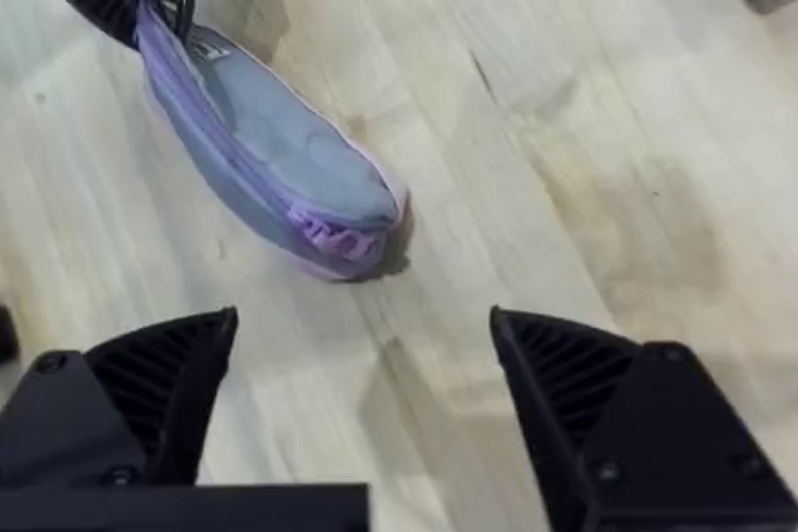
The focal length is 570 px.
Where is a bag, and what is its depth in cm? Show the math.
Pixel: (299, 183)
Endpoints: (136, 40), (384, 257)
Size in pixels = √((384 − 136)² + (257 − 40)²) = 330 px
Physical size ≈ 18.6 cm
Distance from the camera = focal length × physical size / size in pixels = 570 × 18.6 / 330 = 32.1 cm
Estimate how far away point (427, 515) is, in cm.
35.3
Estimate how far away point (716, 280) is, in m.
0.309
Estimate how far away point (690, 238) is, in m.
0.314
